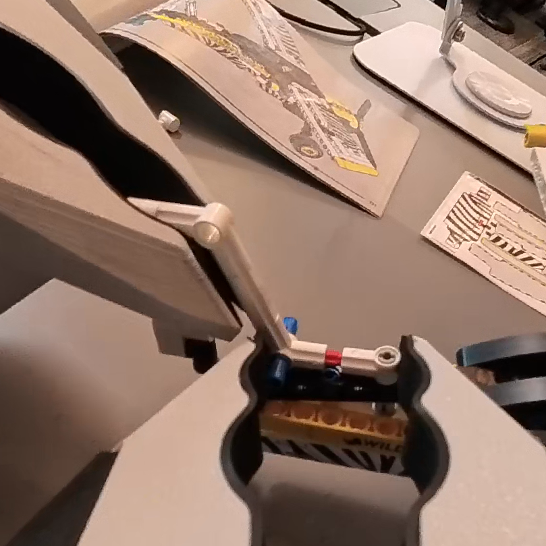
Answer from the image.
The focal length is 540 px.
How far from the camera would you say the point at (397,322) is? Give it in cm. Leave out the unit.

25

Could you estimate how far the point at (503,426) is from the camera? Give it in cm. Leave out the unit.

9

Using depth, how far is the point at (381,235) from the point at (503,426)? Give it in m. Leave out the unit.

0.22

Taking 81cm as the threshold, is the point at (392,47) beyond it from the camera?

no

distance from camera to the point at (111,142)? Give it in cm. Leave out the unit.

14

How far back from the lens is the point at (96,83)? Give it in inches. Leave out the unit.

6

